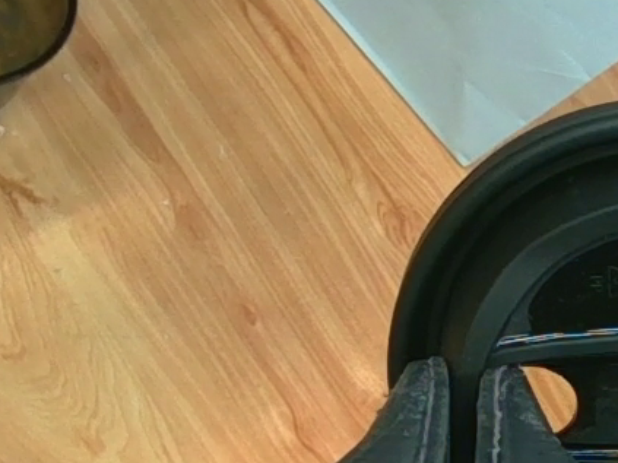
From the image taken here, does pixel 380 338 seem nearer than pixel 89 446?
No

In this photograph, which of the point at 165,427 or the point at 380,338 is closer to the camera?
the point at 165,427

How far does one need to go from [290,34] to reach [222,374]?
0.19 metres

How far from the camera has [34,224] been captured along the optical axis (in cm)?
41.6

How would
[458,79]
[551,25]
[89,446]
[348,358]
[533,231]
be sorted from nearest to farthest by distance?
[533,231]
[89,446]
[551,25]
[348,358]
[458,79]

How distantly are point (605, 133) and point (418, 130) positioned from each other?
1.275ft

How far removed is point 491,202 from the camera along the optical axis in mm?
144

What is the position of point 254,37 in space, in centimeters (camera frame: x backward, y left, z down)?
(-49.7, 2.5, -9.9)

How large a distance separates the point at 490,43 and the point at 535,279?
34.2 cm

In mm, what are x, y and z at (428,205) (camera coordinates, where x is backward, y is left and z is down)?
(-511, -67, -14)

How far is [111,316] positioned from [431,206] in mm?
184

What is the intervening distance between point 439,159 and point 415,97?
37 mm

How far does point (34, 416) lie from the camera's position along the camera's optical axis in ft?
1.28

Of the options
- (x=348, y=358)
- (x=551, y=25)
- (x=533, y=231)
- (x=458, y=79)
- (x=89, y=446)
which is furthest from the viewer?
(x=458, y=79)

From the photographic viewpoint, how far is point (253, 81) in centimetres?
48.7

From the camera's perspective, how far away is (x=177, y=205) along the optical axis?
44.7 cm

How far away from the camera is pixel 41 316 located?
40.4 cm

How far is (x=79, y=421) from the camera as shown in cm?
39.6

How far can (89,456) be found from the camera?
39.3cm

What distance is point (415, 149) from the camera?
518 millimetres

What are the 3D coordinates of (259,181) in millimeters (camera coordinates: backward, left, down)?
(-469, 22, -24)

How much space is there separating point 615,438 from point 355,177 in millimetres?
356

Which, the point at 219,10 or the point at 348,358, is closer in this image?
the point at 348,358
